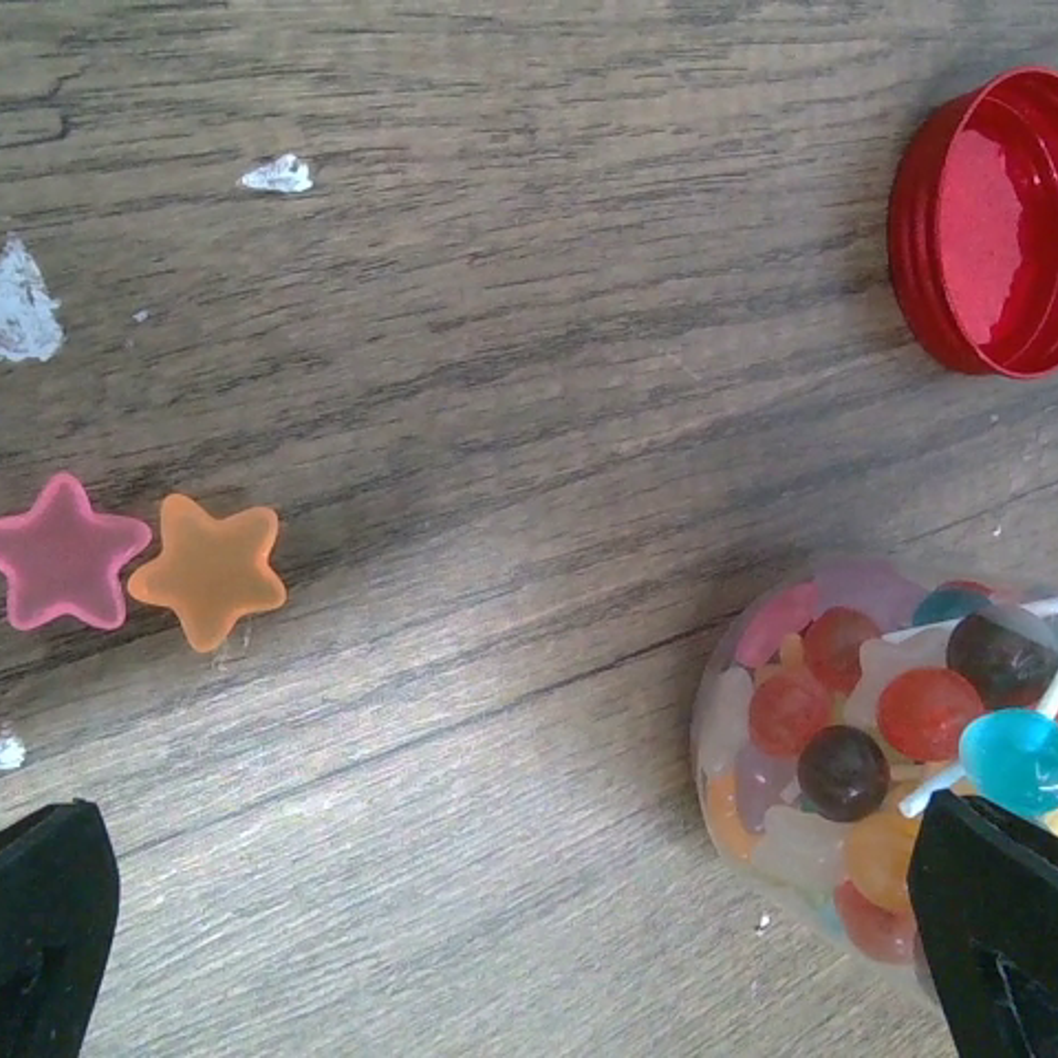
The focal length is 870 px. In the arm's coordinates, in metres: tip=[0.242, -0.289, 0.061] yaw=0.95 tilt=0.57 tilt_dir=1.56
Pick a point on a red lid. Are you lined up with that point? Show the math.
Red lid: at (1006, 221)
Going straight down, the gripper lands at: (363, 715)
Offset right in the image ≈ 0.157 m
Offset up in the image ≈ 0.093 m
Image right, in the arm's axes = (cos(yaw), sin(yaw)) = (cos(0.95), sin(0.95)) = (0.582, 0.813)
Image up, in the arm's axes = (-sin(yaw), cos(yaw)) = (-0.813, 0.582)
Move = offset right × image right + offset up × image up = 0.157 × (0.582, 0.813) + 0.093 × (-0.813, 0.582) = (0.016, 0.182) m
Goal = tip + move = (0.242, -0.289) + (0.016, 0.182) = (0.258, -0.107) m
Distance to move = √(0.016² + 0.182²) = 0.183 m
Lined up (within 0.02 m)? 0.183 ≥ 0.02, so no
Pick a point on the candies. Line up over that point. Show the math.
Candies: at (902, 741)
Going straight down, the gripper lands at: (363, 715)
Offset right in the image ≈ 0.071 m
Offset up in the image ≈ -0.002 m
Image right, in the arm's axes = (cos(yaw), sin(yaw)) = (cos(0.95), sin(0.95)) = (0.582, 0.813)
Image up, in the arm's axes = (-sin(yaw), cos(yaw)) = (-0.813, 0.582)
Move = offset right × image right + offset up × image up = 0.071 × (0.582, 0.813) + (-0.002) × (-0.813, 0.582) = (0.043, 0.057) m
Goal = tip + move = (0.242, -0.289) + (0.043, 0.057) = (0.285, -0.232) m
Distance to move = √(0.043² + 0.057²) = 0.071 m
Lined up before the move (within 0.02 m)? 0.071 ≥ 0.02, so no
